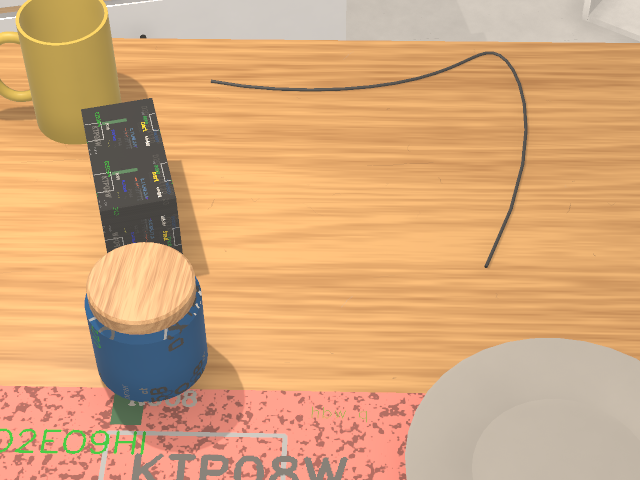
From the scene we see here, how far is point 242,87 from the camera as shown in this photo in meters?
1.25

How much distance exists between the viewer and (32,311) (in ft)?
3.53

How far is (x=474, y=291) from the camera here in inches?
42.81

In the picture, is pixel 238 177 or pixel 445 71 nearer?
pixel 238 177

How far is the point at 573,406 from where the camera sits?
3.296 ft

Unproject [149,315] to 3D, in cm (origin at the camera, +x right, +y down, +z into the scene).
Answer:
(-12.0, 5.3, 94.6)

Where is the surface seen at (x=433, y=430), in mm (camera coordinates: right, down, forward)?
(83, 139, 979)

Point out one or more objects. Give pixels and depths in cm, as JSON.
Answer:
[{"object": "jar", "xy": [146, 322], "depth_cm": 94.3}]

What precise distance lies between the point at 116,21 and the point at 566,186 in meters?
0.75

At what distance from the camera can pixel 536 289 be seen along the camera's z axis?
108.9cm

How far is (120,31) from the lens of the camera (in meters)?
1.71

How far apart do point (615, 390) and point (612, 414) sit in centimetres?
1.9

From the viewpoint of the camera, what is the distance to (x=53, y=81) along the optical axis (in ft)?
3.77

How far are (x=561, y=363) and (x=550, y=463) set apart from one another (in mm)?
86

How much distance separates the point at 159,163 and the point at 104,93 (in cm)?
13.4

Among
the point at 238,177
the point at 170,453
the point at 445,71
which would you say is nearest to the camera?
the point at 170,453

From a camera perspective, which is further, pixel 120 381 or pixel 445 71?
pixel 445 71

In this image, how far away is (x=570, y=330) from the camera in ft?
3.48
